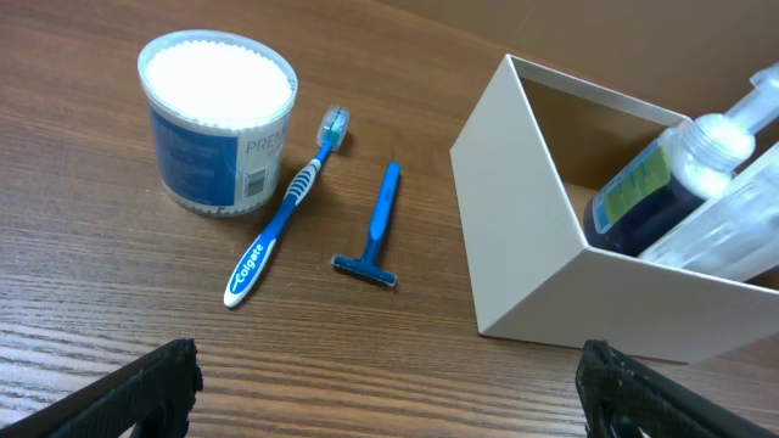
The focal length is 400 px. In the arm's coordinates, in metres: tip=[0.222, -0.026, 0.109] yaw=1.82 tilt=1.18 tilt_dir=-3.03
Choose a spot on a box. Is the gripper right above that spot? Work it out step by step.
Box: at (564, 292)
Going straight down, the gripper lands: below the image
Error right in the image ≈ 0.118 m
Error up in the image ≈ 0.072 m
Image right, in the arm's axes = (cos(yaw), sin(yaw)) = (cos(1.82), sin(1.82)) = (-0.247, 0.969)
Image up, in the arm's axes = (-sin(yaw), cos(yaw)) = (-0.969, -0.247)
Move = error right × image right + error up × image up = 0.118 × (-0.247, 0.969) + 0.072 × (-0.969, -0.247) = (-0.099, 0.097) m
New position = tip + move = (0.222, -0.026) + (-0.099, 0.097) = (0.123, 0.071) m
Distance to move = √((-0.099)² + 0.097²) = 0.139 m
Lined up (within 0.02 m)? 0.139 ≥ 0.02, so no
